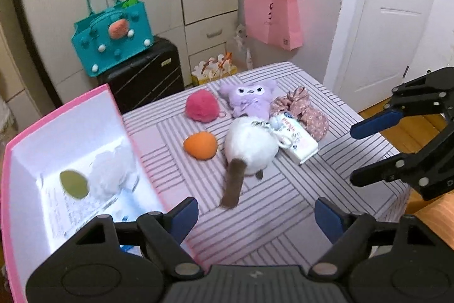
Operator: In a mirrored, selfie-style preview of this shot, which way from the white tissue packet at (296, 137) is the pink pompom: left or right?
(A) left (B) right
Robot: B
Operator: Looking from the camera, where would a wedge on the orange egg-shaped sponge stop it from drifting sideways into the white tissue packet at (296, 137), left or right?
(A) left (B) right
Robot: B
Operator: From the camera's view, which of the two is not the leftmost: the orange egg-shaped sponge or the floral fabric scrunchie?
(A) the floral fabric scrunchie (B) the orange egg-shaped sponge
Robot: A
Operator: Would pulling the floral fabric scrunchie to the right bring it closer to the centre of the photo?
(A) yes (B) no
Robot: B
